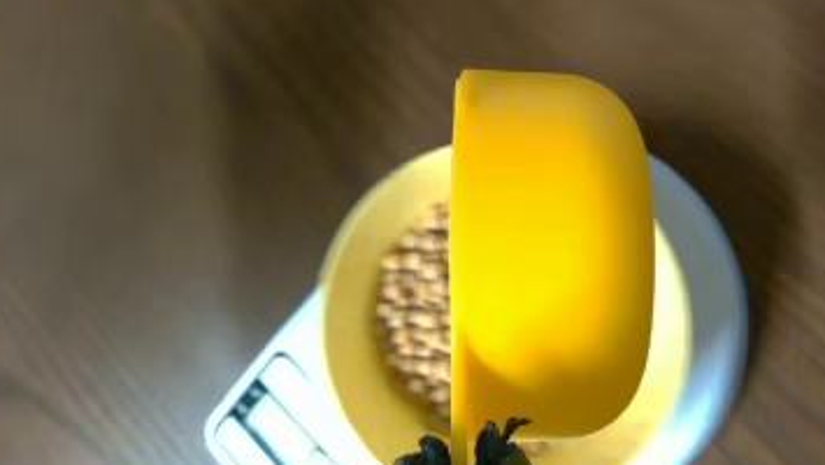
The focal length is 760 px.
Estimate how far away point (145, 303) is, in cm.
36.8
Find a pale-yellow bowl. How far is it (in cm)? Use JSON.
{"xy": [391, 421], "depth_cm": 26.1}
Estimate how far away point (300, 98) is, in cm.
35.3
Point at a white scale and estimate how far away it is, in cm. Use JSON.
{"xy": [289, 447], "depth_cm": 32.4}
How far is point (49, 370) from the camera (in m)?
0.380
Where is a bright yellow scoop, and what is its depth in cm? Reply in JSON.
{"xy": [551, 189], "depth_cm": 11.3}
